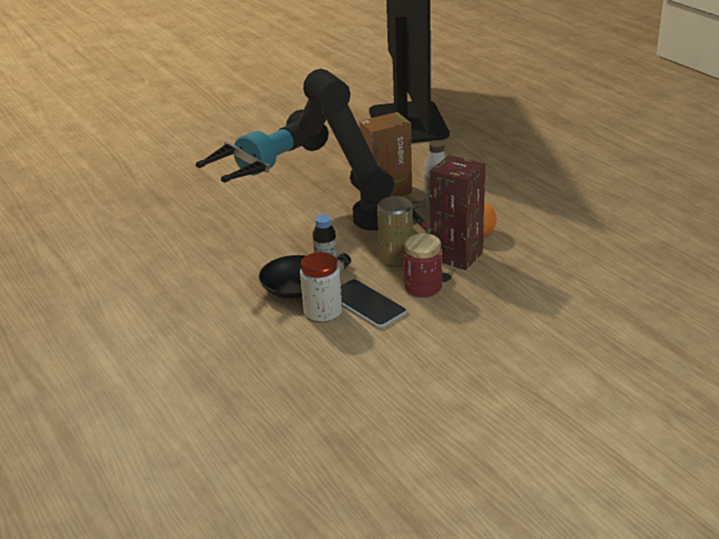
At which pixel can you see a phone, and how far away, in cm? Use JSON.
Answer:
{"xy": [370, 304], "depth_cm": 176.6}

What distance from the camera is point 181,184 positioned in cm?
219.6

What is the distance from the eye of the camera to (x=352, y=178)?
1.976m

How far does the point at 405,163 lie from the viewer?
2.069 meters

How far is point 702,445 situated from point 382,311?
1.917ft

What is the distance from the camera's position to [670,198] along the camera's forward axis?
204.8cm

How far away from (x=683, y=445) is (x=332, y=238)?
738mm

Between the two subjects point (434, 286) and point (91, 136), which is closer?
point (434, 286)

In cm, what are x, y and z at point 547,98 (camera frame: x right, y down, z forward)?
(47.9, -43.6, 249.3)

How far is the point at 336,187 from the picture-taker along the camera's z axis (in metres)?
2.153

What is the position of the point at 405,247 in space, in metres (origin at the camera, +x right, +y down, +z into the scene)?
(0.083, -0.039, 1.755)

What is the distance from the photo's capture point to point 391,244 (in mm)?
1849

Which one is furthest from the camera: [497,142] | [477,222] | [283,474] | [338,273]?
[497,142]

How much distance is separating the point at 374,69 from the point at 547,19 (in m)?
0.630

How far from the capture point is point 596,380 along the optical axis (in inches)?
62.05

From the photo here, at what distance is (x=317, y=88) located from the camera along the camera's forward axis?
1.790 metres

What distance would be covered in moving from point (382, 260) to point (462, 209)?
0.196m

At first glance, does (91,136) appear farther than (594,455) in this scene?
Yes

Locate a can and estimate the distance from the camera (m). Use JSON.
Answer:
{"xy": [394, 228], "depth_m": 1.828}
